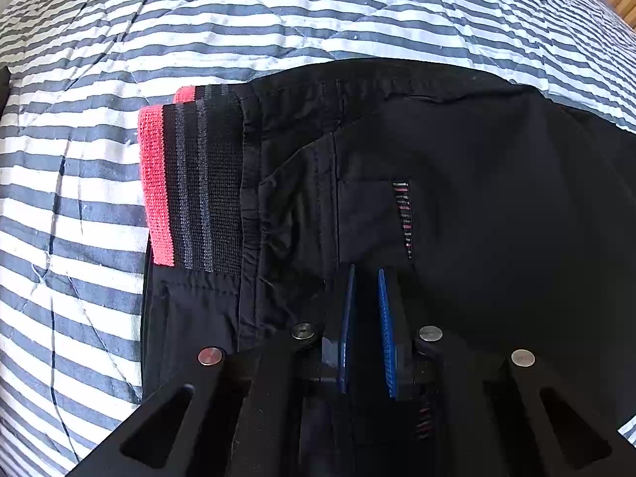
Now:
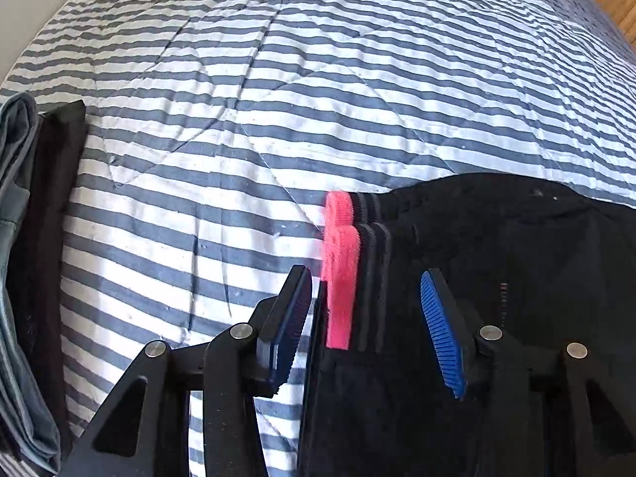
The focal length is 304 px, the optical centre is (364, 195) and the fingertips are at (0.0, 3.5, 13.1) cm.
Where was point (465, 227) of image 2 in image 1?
[328, 106]
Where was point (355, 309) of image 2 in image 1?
[172, 211]
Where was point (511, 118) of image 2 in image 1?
[426, 13]
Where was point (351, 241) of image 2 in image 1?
[153, 120]
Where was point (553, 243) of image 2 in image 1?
[475, 131]
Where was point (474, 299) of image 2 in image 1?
[358, 206]
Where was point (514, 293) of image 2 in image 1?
[420, 199]
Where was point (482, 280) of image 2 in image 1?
[368, 181]
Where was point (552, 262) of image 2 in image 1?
[476, 155]
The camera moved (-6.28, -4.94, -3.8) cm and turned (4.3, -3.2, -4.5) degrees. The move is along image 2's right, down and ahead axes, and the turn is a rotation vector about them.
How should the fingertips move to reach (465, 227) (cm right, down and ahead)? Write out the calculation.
In image 1: (328, 106)
Lens distortion: small
With the camera's turn undone = (328, 106) rotated by (-4.3, 3.2, 4.5) degrees = (352, 129)
Disparity in x = 352 - 465 = -113 px
Pixels from centre = 352 - 364 = -12 px
Depth = (focal length * move right - pixels from centre * move ahead) / disparity = (304 * (-6.28) - (-12) * (-3.8)) / (-113) = (-1909.12 - 45.6) / (-113) = -1954.72 / (-113) = 17.3 cm
Right of the camera: about 6.0 cm
Down from the camera: about 1.9 cm
From the fingertips = (right, down, depth) - fingertips = (6.0, 1.9, 17.3) - (0.0, 3.5, 13.1) = (6.0, -1.6, 4.2) cm
Is that point where the fingertips would close? no
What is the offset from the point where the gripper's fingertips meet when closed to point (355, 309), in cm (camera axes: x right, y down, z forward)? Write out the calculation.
In image 1: (172, 211)
Lens distortion: too large to triangulate
Depth: about 13.9 cm
Right of the camera: about -0.4 cm
Down from the camera: about 5.5 cm
From the fingertips = (right, down, depth) - fingertips = (-0.4, 5.5, 13.9) - (0.0, 3.5, 13.1) = (-0.4, 2.0, 0.8) cm
Is that point where the fingertips would close? no
